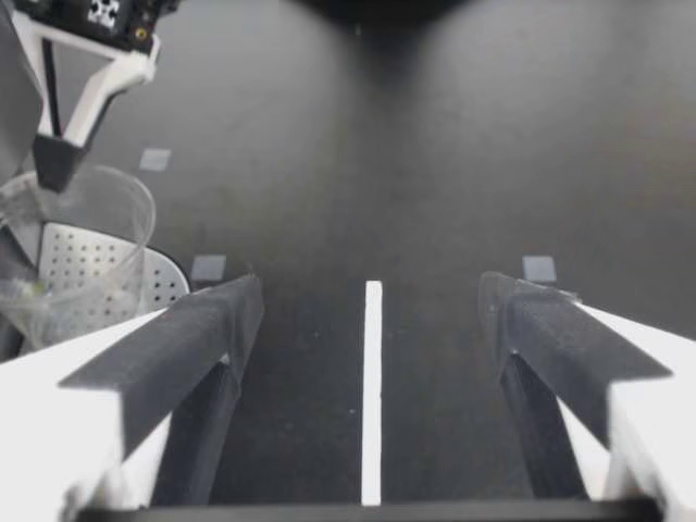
Estimate depth: pixel <218, 246>. Answer in centimetres. Reply in plain English.
Answer: I'd estimate 45.7 centimetres.
Find the distance between pixel <191, 74> and the camera. Answer in centimetres. Reply in plain English.
Answer: That's 54.8 centimetres.
how far apart pixel <275, 102> and pixel <291, 252>
Answer in centimetres. Reply in plain English.
Answer: About 14.0 centimetres apart.
Depth-wise, pixel <469, 283> or pixel <486, 19>: which comes first? Reply in plain English.
Answer: Pixel <469, 283> is nearer the lens.
What depth does the camera see pixel <291, 252> at? Answer in centimetres. Reply in plain English.
Answer: It's 45.4 centimetres away.
Distance to pixel <275, 102> exceeds distance to pixel <295, 288> by how much? Answer in centimetres. Reply in plain English.
Answer: About 9.2 centimetres.
I need the actual distance from pixel <191, 74> to pixel <218, 246>, not the on-screen one. Answer in centimetres. Reply in plain English.
Answer: About 17.0 centimetres.
